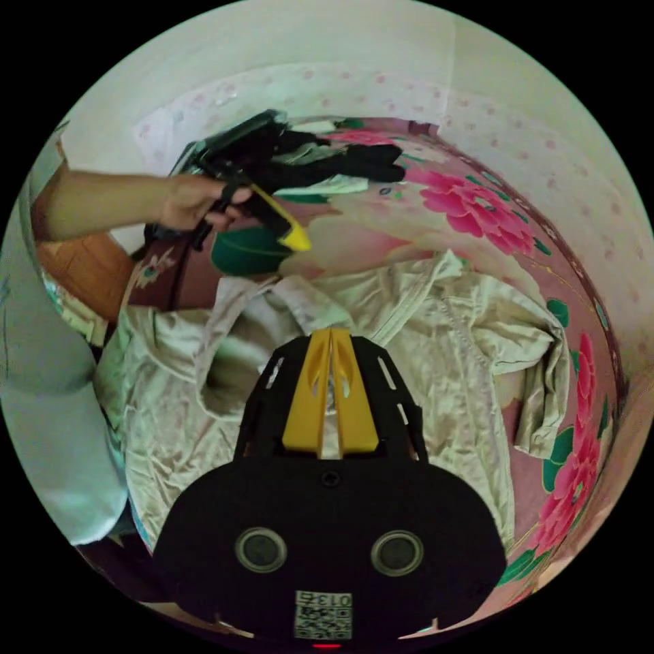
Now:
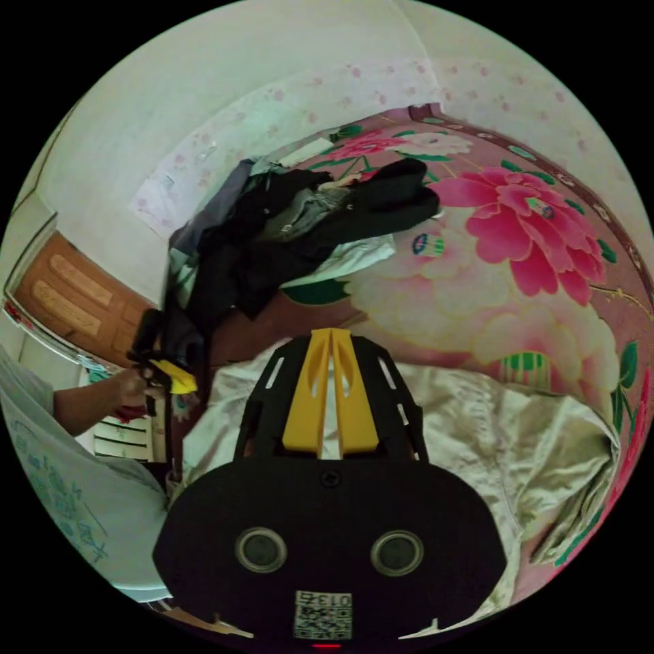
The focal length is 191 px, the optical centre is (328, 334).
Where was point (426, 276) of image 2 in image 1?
[386, 205]
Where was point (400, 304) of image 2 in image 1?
[365, 212]
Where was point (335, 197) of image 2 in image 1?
[333, 151]
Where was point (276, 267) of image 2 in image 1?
[281, 175]
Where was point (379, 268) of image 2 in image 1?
[354, 195]
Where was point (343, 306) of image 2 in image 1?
[323, 207]
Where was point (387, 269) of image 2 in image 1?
[359, 196]
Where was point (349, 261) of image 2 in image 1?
[333, 186]
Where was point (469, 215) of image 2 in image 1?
[424, 188]
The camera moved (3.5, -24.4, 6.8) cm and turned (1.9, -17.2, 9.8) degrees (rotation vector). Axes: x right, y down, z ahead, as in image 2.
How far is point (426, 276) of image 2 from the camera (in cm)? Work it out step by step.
Same point in image 1: (386, 205)
Lens distortion: too large to triangulate
Estimated depth ≈ 29.9 cm
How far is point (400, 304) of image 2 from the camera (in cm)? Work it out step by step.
Same point in image 1: (365, 212)
Lens distortion: too large to triangulate
Estimated depth ≈ 29.9 cm
